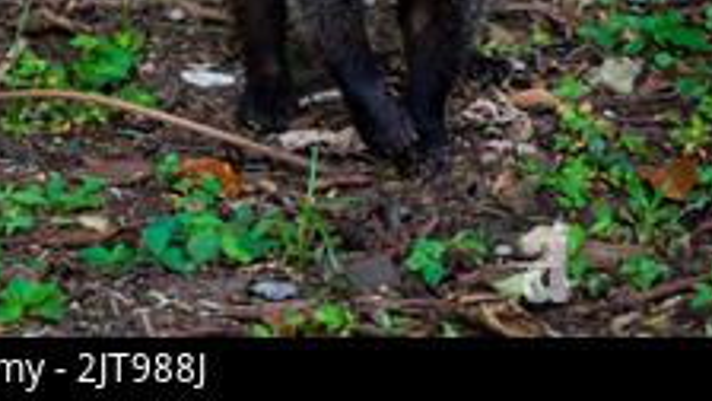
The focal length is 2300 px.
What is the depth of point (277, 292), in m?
5.023
